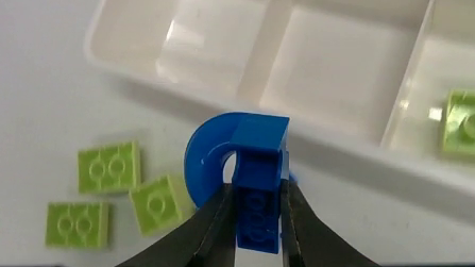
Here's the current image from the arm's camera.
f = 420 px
1. Grasp planning: width of the lime-green brick near 107,168 in inches?
1.2
2. What depth does the camera see the white three-compartment tray at in inches?
10.2
